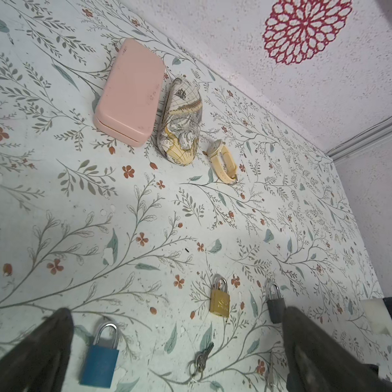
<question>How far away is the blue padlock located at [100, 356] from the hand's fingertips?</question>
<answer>0.125m</answer>
